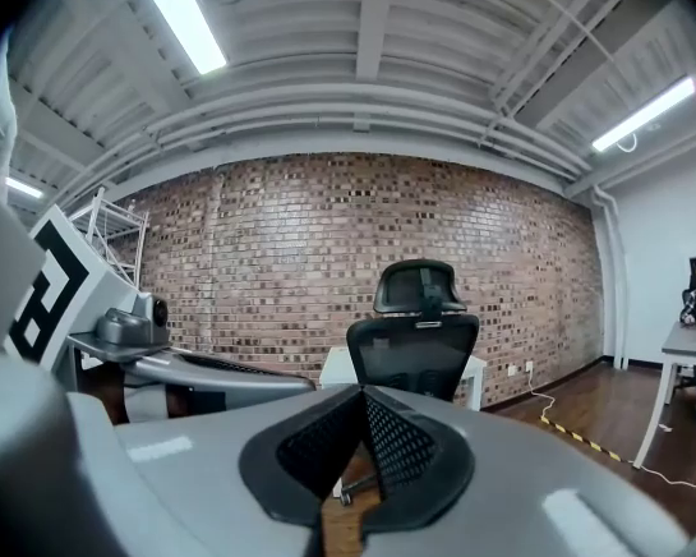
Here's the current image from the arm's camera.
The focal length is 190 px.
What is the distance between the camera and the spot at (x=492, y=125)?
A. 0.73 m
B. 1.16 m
B
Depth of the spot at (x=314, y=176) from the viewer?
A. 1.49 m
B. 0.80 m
A
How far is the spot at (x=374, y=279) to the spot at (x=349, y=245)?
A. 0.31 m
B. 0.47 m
A
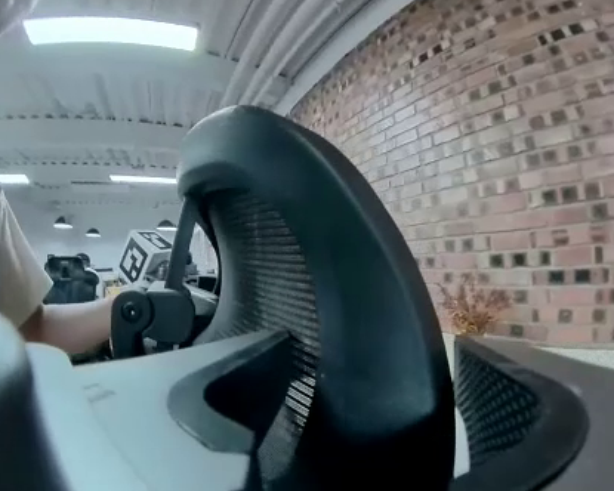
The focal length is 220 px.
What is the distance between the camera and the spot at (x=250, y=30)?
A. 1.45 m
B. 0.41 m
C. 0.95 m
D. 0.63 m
A
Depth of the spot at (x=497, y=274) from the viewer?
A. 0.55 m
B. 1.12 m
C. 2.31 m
A
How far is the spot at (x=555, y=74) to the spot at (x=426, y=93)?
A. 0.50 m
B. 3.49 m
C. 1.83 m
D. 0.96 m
A
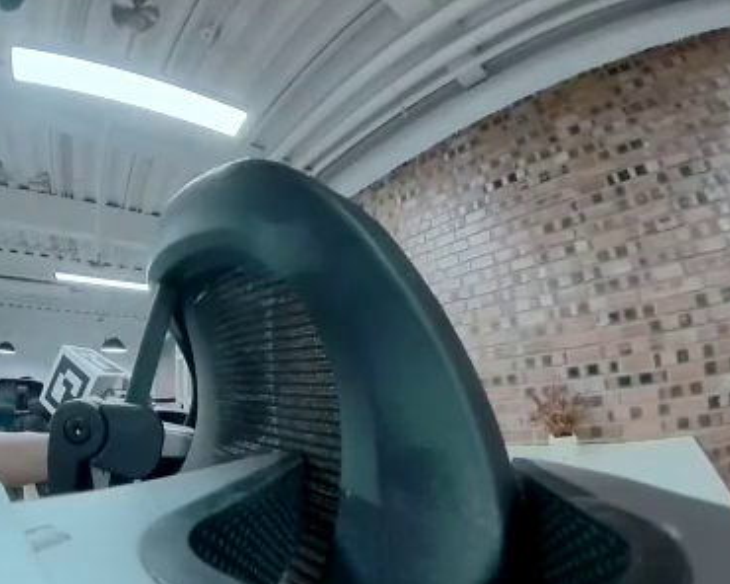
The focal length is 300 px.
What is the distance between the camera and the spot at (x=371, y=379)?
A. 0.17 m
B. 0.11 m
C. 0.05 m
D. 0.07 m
D
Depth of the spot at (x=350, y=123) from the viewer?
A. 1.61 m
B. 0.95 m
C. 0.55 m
A
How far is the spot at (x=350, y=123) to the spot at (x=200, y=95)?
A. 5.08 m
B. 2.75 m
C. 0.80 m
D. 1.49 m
C
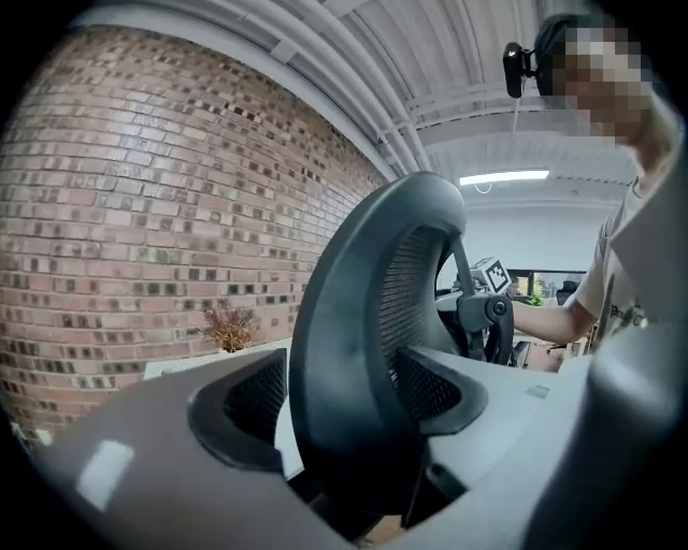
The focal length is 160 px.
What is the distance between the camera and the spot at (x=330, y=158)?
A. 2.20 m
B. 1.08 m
B
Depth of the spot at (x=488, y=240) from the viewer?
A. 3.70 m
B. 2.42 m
B
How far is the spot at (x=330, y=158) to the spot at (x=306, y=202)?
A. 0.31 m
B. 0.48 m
B
